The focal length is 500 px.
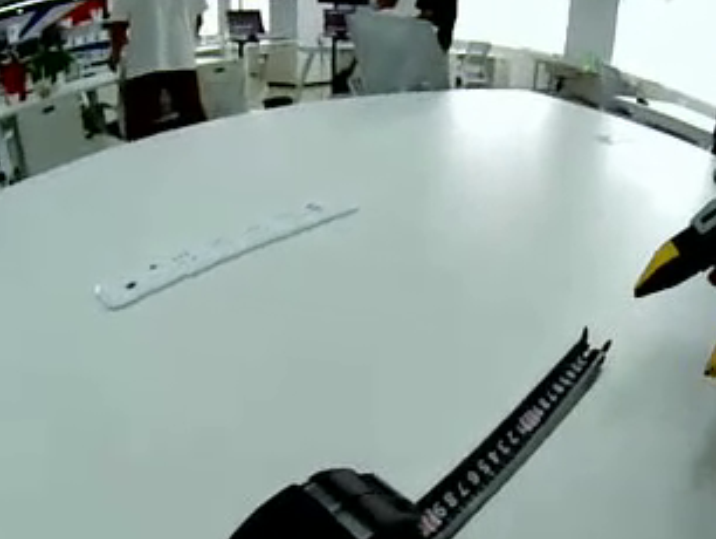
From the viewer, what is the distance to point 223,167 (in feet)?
2.340

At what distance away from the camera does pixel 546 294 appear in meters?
0.420

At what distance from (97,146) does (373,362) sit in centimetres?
324.6

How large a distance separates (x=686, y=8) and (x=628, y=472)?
5963 millimetres

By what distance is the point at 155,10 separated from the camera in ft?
8.310

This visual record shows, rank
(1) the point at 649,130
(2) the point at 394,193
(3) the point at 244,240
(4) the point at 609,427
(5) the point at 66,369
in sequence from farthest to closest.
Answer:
(1) the point at 649,130, (2) the point at 394,193, (3) the point at 244,240, (5) the point at 66,369, (4) the point at 609,427

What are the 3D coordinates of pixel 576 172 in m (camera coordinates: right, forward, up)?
(0.369, 0.793, 0.181)

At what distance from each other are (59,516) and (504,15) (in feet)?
22.592

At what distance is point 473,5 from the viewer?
19.747ft

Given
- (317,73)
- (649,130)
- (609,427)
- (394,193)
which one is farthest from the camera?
(317,73)

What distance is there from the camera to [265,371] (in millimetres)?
319

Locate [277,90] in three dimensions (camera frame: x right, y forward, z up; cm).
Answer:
(-95.9, 565.5, 216.5)

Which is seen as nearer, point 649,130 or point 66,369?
point 66,369

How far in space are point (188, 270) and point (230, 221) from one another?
0.357 ft

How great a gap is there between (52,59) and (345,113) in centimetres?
300.3

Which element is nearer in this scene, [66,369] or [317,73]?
[66,369]

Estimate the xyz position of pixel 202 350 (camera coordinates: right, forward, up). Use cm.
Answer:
(-11.0, 33.7, -5.4)

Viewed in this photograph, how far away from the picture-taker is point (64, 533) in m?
0.201

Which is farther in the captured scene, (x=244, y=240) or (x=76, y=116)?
(x=76, y=116)

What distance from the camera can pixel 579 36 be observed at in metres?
5.155

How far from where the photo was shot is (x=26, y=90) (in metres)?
2.857

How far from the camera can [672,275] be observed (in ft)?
0.934

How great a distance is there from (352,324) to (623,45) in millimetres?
6024
